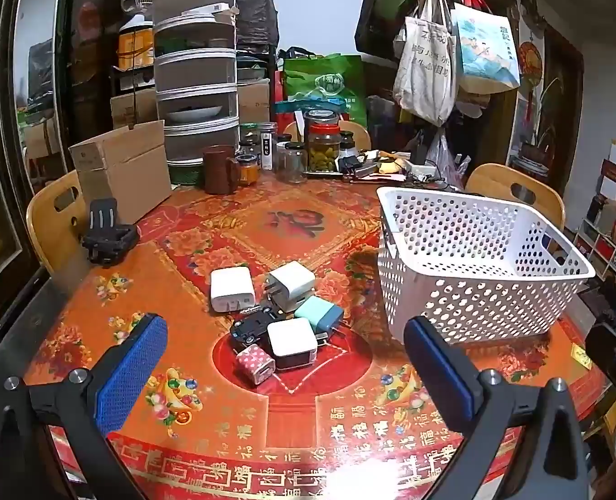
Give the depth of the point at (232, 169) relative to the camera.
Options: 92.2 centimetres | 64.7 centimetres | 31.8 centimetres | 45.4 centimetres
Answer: 64.7 centimetres
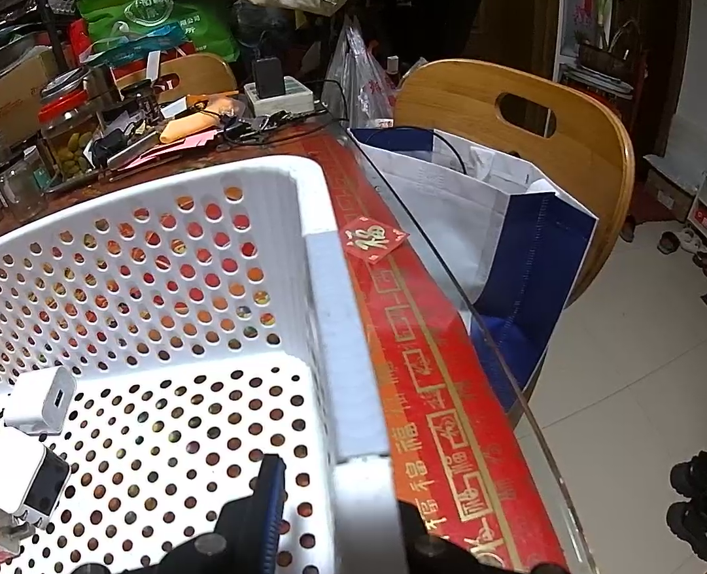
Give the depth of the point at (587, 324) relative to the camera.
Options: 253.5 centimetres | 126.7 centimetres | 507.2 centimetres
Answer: 126.7 centimetres
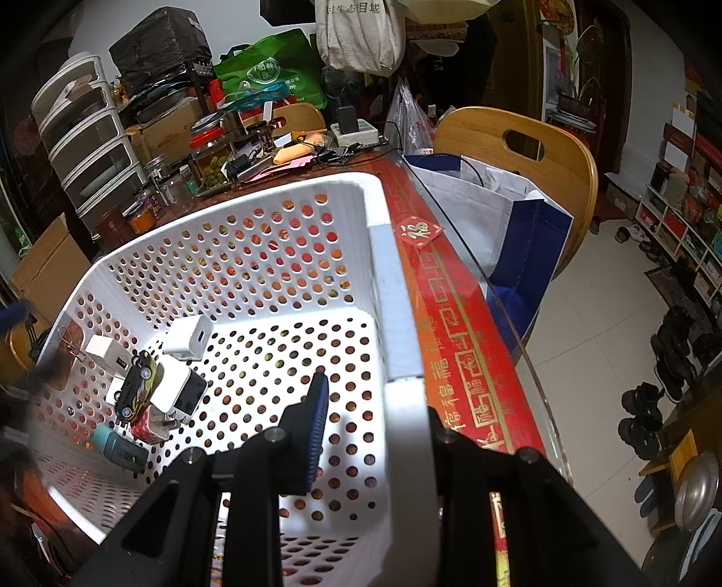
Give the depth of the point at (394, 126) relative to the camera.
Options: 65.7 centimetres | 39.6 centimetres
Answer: 65.7 centimetres
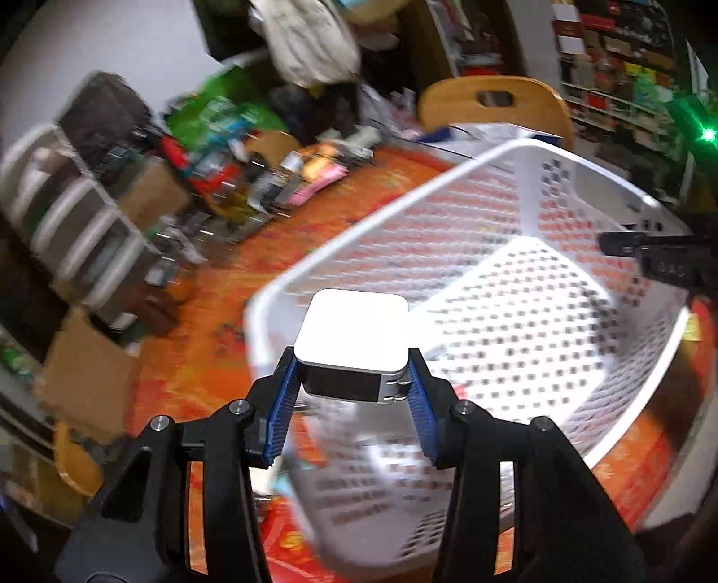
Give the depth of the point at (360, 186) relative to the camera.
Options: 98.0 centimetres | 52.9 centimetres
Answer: 52.9 centimetres
